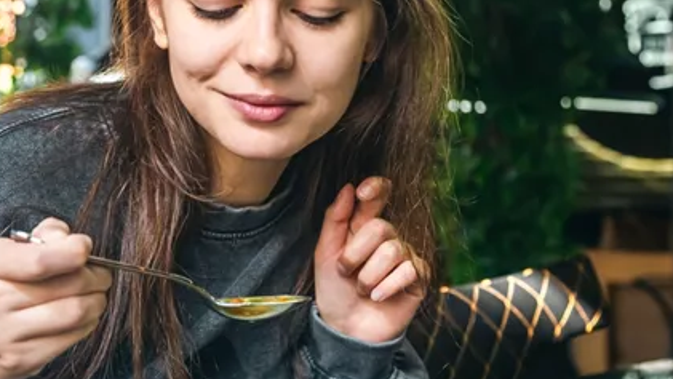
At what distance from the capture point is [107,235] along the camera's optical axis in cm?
107

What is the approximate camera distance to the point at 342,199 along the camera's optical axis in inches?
45.7

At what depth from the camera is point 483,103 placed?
10.1ft

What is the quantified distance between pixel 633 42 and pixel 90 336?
4.13 meters

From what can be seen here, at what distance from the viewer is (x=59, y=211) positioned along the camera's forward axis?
1046mm

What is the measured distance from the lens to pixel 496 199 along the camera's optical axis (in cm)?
314

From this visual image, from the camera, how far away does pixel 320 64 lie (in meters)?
1.03

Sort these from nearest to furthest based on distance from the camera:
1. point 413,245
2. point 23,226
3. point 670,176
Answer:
point 23,226 < point 413,245 < point 670,176

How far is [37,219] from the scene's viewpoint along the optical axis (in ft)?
3.35

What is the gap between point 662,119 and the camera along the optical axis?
16.2ft

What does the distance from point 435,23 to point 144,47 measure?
276 millimetres

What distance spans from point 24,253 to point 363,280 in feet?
1.32

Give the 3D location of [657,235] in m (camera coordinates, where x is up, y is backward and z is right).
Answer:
(-0.17, -4.92, 1.20)

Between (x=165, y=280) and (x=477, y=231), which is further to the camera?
(x=477, y=231)

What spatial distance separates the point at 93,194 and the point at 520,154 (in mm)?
2169

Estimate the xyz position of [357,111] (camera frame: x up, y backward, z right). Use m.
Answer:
(0.07, -1.24, 0.02)

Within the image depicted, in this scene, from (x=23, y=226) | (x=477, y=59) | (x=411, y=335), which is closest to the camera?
(x=23, y=226)

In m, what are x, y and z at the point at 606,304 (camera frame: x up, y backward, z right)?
(-0.15, -1.70, 0.35)

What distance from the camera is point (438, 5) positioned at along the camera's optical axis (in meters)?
1.24

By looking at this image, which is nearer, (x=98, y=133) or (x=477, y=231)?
(x=98, y=133)

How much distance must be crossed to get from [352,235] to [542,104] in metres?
1.98

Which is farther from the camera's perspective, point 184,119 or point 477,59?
point 477,59

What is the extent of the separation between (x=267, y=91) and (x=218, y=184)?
0.56 feet
